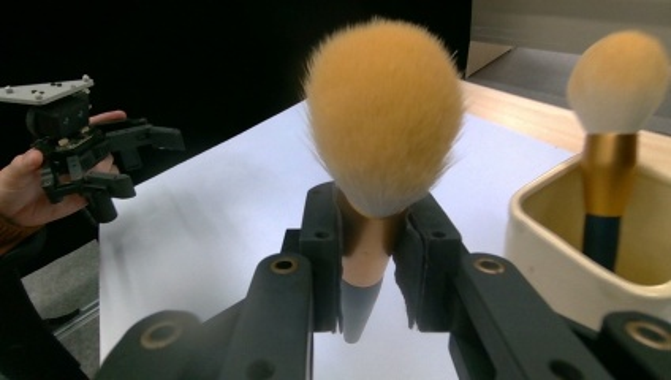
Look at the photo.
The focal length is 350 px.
With y pointing up, when moving the mouse from the makeup brush seen at (617, 83) to the gold ferrule seen at (611, 148), is the vertical offset negative or positive? Format: JSON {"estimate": "negative"}
Which way should the gold ferrule seen at (611, 148) slide to reach the farther side edge of the photo, left or right? Format: JSON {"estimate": "left"}
